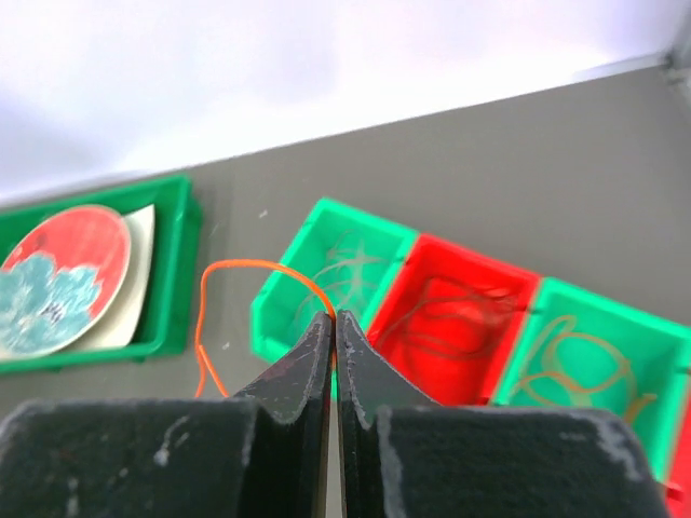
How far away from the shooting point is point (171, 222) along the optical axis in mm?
607

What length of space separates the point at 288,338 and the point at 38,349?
0.310 metres

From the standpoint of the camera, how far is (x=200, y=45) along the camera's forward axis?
20.78 inches

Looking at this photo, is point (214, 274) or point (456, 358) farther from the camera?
point (214, 274)

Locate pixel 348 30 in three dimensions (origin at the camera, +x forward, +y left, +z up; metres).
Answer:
(0.519, -0.003, 0.287)

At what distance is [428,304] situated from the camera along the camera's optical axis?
468 millimetres

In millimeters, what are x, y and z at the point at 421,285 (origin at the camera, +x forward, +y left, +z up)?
(459, -82, -25)

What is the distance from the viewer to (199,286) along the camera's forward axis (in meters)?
0.556

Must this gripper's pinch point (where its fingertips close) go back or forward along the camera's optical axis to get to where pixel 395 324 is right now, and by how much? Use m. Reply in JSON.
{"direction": "forward", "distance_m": 0.278}

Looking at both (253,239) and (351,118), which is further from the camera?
(351,118)

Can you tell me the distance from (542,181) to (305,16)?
34.8 centimetres

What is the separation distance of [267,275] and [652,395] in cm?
41.3

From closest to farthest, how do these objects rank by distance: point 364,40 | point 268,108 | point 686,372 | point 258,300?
point 686,372 < point 258,300 < point 364,40 < point 268,108

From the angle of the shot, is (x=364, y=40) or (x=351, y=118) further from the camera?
(x=351, y=118)

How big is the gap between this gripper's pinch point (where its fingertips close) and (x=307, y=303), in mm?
357

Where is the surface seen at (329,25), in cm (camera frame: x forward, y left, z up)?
(51.3, 1.9, 29.0)

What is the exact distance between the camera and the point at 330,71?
568mm

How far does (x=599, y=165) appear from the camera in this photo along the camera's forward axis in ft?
1.646

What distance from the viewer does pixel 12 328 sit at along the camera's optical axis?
54.2cm

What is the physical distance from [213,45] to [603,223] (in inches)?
20.18

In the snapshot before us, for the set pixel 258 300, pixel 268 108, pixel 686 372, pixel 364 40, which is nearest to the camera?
pixel 686 372

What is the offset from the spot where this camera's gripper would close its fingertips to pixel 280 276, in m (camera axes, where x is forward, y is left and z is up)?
(0.296, 0.065, 0.005)

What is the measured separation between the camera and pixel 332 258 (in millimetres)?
508

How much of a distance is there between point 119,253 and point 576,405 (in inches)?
21.97

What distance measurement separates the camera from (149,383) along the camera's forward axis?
510 millimetres

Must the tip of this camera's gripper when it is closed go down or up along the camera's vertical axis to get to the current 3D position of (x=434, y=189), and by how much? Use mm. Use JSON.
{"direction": "up", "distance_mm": 114}

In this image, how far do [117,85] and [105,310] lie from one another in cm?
30.7
